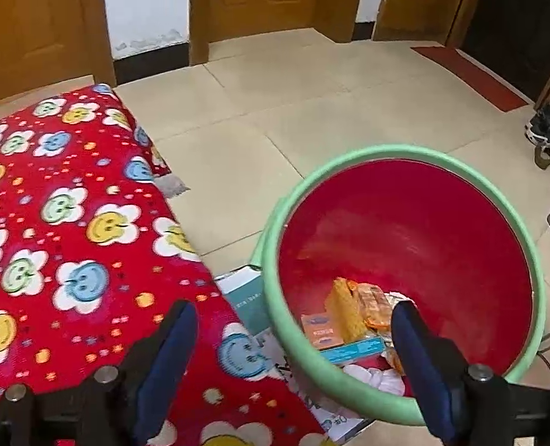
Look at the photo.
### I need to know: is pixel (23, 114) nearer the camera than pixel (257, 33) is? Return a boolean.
True

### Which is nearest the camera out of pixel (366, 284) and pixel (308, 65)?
Pixel (366, 284).

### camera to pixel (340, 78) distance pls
Approximately 1497 mm.

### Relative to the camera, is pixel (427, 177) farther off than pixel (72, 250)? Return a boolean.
True

